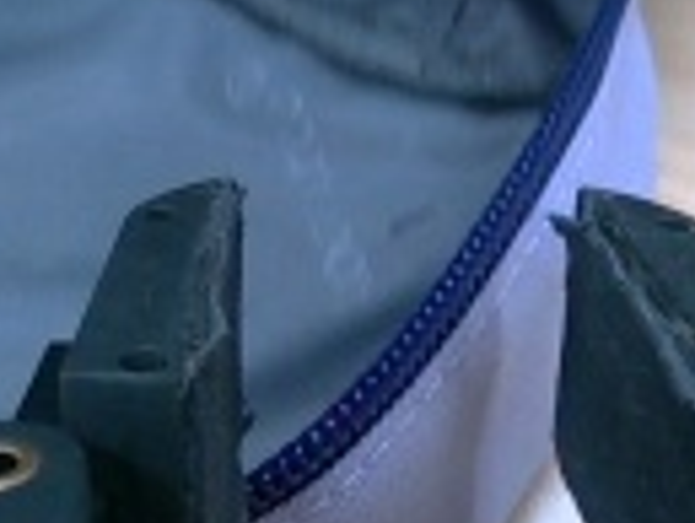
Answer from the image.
pixel <444, 83> camera range (centimetres) ... 17.2
pixel <681, 347> camera range (centimetres) ... 7.9
pixel <223, 256> camera range (centimetres) ... 8.8
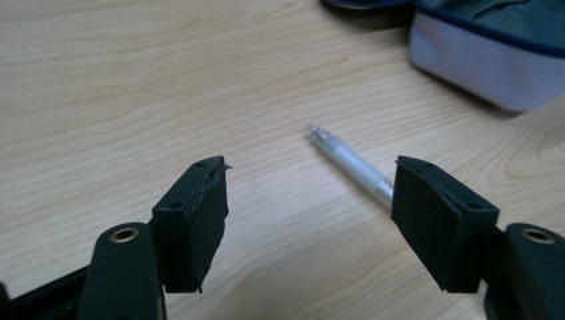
pixel <440, 76> camera range (centimetres) ... 21.2
pixel <205, 115> camera range (centimetres) ... 17.9
pixel <129, 42> camera range (centimetres) ... 22.0
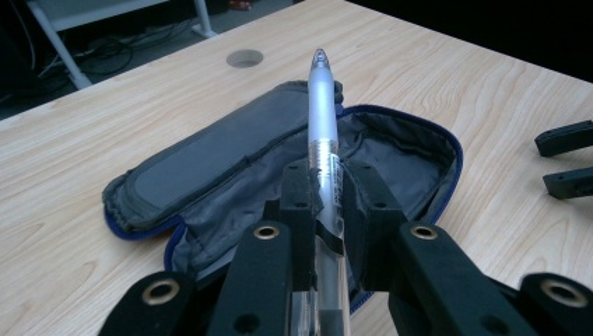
pixel <397, 263> camera range (centimetres) ... 7.4
pixel <179, 240> camera range (centimetres) ... 20.6
pixel <402, 220> camera range (centimetres) ... 7.6
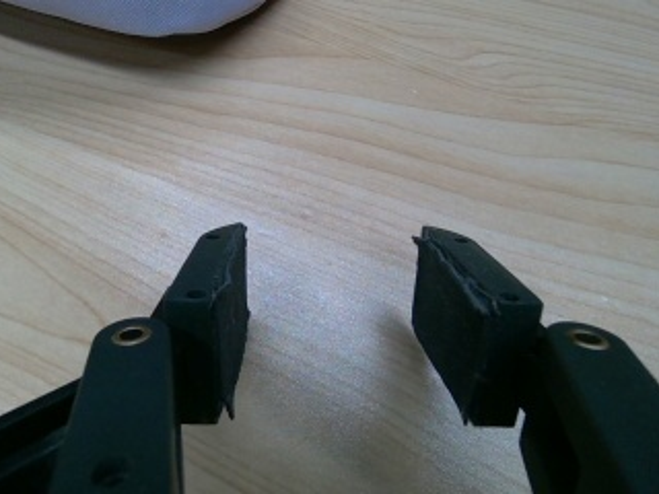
pixel <530, 159> camera range (centimetres) ... 14.9
pixel <513, 239> camera range (centimetres) ... 13.2
pixel <268, 79> camera range (centimetres) ... 16.1
